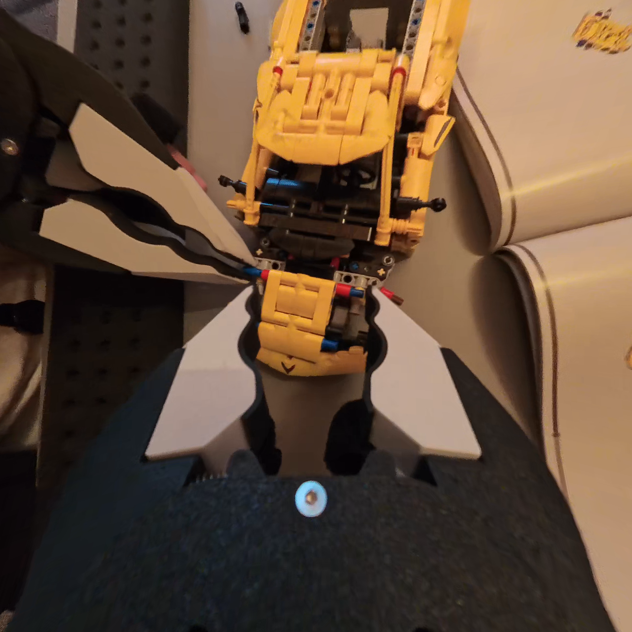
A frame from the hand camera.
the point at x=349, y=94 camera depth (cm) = 13.1
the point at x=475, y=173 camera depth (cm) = 17.0
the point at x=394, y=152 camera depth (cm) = 15.5
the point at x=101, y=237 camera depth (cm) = 13.5
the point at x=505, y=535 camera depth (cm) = 4.8
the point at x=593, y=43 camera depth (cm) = 16.2
